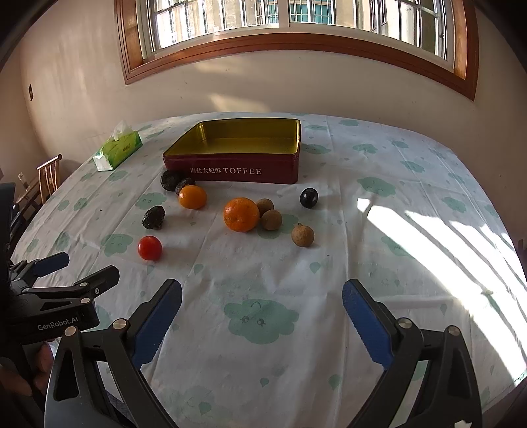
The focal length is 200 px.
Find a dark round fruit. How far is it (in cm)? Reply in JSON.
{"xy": [308, 198], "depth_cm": 26.0}
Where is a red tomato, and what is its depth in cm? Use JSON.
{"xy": [149, 248], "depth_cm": 21.3}
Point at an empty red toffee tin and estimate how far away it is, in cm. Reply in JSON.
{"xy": [236, 170], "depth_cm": 30.6}
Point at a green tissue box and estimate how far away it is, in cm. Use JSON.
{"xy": [117, 150], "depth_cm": 41.3}
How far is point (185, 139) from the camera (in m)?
0.379
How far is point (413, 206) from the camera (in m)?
0.261
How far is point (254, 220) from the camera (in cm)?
23.2
